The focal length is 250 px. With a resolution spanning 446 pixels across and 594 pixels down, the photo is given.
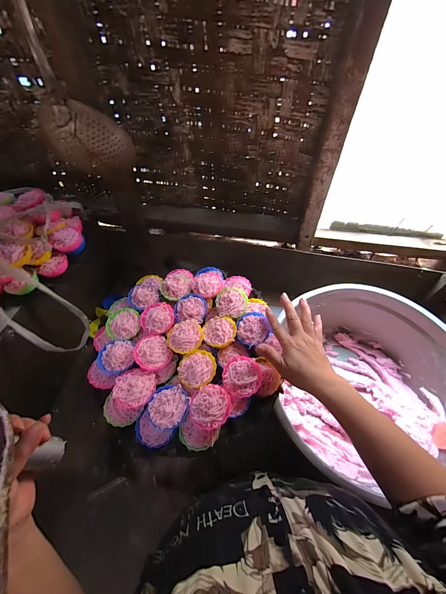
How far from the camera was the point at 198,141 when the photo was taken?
2.181 feet

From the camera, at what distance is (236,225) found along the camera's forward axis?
2.778 feet

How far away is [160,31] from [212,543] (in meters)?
0.829

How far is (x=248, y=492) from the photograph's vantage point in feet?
1.073

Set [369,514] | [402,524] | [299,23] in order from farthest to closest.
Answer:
[299,23], [402,524], [369,514]

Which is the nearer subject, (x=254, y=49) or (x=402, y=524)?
(x=402, y=524)

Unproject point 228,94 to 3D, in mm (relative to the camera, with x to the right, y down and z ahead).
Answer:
(13, -459, 567)

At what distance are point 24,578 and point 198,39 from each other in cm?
85.0

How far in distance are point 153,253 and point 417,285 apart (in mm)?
733

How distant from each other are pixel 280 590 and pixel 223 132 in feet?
2.590

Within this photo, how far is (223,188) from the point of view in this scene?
757 mm

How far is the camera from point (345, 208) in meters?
1.007

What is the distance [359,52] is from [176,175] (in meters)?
0.506

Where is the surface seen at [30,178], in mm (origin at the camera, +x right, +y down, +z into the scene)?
(-663, -406, 861)

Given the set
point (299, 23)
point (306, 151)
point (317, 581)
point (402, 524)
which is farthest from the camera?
point (306, 151)

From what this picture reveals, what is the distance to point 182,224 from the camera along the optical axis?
32.44 inches

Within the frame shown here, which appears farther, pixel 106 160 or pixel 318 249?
pixel 318 249

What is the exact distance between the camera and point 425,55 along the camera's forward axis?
0.678m

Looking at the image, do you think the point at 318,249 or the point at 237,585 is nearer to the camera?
the point at 237,585

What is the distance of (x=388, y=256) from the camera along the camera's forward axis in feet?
2.675

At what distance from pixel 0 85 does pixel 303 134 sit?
74.4 cm

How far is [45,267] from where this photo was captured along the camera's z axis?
0.508 meters

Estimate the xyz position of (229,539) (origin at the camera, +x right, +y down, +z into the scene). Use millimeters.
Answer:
(7, 248, 256)
